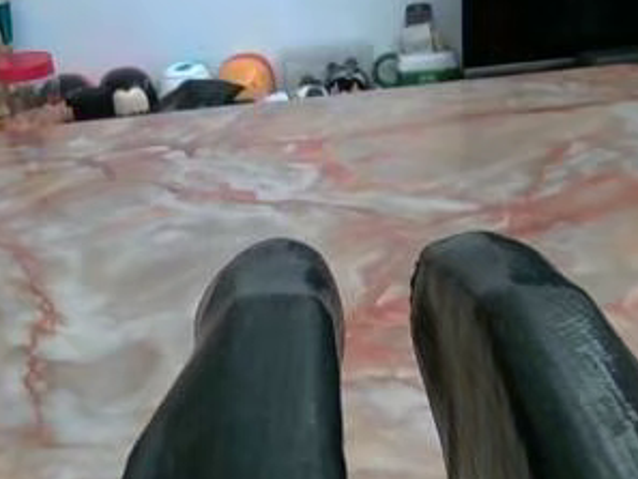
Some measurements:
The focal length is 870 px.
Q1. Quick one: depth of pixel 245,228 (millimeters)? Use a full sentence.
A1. The distance from the camera to pixel 245,228 is 645 mm.

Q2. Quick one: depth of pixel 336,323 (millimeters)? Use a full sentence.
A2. The distance from the camera to pixel 336,323 is 86 mm.

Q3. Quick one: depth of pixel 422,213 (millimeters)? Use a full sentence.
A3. The distance from the camera to pixel 422,213 is 644 mm.

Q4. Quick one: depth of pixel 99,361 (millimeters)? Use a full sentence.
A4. The distance from the camera to pixel 99,361 is 477 mm.

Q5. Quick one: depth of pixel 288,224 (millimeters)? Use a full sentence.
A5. The distance from the camera to pixel 288,224 is 647 mm.

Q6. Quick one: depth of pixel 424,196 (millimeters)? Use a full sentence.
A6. The distance from the camera to pixel 424,196 is 676 mm.

